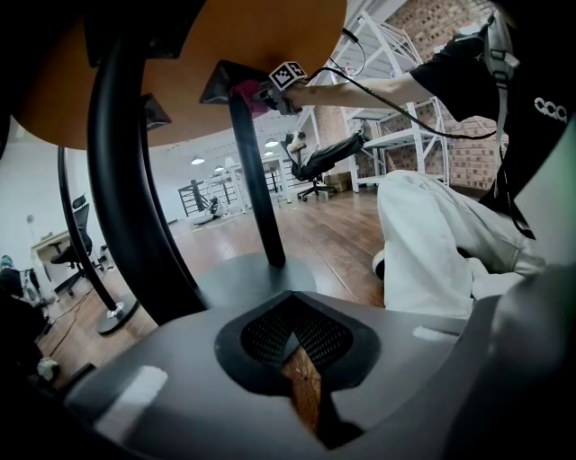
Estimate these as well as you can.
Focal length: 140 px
Question: Where along the depth axis is the black swivel chair at (317,165), counting from the camera (cm)? Roughly is fine.
Answer: 172 centimetres.

Question: Could you work out the distance between the black swivel chair at (317,165) and the spot at (341,293) (cm)? Roughly is fine.
Answer: 171 centimetres.

Question: Could you work out the distance between the spot at (368,159) and the spot at (189,236) (cm)? Roughly is fine.
Answer: 286 centimetres.

Question: Which lies at a shorter distance from the camera: the spot at (341,293) or the spot at (368,159)?
Answer: The spot at (341,293).

Question: Which of these two is further from the camera: the spot at (277,268), the spot at (189,236)?
Answer: The spot at (189,236).

